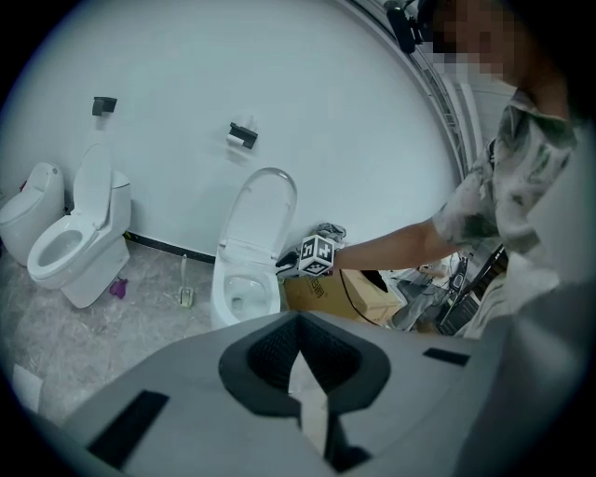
what's the gap in depth from the spot at pixel 230,181 to the spot at pixel 396,325
(Unit: m) Return JSON.
Answer:
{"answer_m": 0.819}
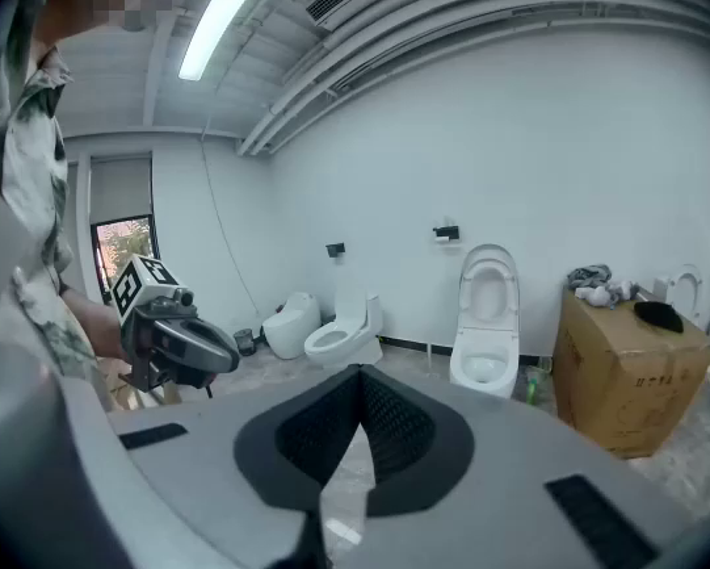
what's the gap in depth from the spot at pixel 210,225 to the spot at pixel 292,191
(Unit: m) Return JSON.
Answer:
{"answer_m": 0.382}
